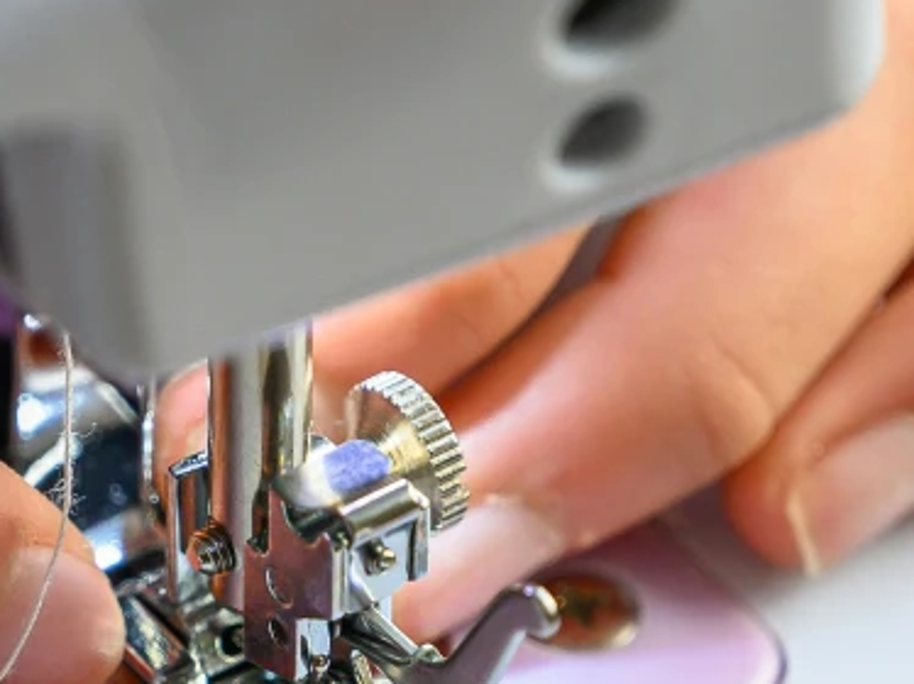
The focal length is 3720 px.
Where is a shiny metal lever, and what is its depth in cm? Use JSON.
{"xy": [465, 660], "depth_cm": 30.7}
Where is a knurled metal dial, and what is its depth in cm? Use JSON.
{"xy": [411, 440], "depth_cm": 30.3}
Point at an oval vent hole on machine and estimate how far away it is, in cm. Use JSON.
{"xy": [624, 3], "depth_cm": 24.5}
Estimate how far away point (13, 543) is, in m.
0.305
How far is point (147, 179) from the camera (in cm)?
23.4
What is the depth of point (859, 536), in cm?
35.3
